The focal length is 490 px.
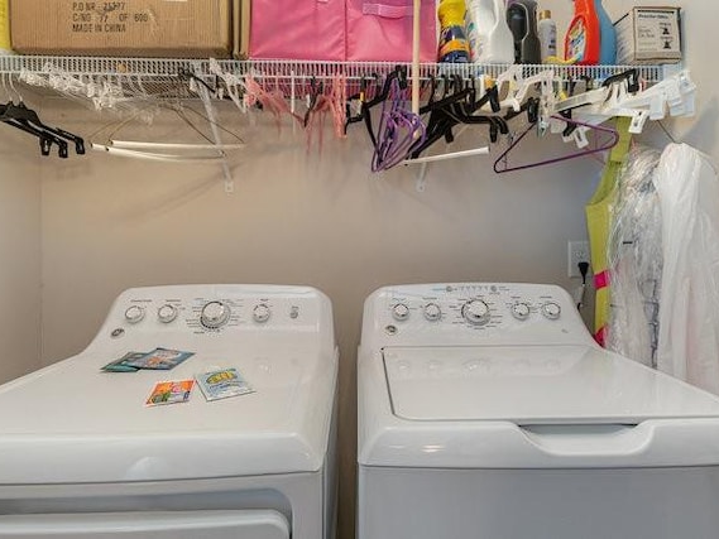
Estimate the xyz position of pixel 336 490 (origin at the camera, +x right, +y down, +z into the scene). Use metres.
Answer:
(-0.06, 0.62, 1.36)

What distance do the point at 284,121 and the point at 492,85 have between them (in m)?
0.73

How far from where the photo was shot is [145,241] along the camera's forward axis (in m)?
1.67

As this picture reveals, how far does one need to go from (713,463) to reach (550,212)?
111cm

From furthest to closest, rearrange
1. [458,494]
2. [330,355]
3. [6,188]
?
[6,188]
[330,355]
[458,494]

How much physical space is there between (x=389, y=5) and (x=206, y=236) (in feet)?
3.04

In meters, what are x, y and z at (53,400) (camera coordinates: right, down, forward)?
(-0.54, 0.23, 0.87)

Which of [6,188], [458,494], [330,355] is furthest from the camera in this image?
[6,188]

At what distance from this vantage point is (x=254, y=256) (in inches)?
66.0

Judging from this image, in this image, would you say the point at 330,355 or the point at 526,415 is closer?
the point at 526,415

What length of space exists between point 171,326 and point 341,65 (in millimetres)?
834

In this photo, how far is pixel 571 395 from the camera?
0.87 m

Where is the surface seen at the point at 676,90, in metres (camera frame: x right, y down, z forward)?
(0.73, -0.41, 1.11)

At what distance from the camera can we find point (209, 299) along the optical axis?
53.0 inches

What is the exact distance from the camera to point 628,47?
1350 mm

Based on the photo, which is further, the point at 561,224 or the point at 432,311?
the point at 561,224

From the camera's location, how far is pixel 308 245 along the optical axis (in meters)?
1.68

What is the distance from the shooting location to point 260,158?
5.45 feet

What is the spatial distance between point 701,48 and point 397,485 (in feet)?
4.57

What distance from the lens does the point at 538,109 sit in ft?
4.39

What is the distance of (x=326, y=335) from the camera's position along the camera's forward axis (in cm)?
130

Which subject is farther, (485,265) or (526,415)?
(485,265)

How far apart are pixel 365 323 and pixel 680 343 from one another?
0.76 meters
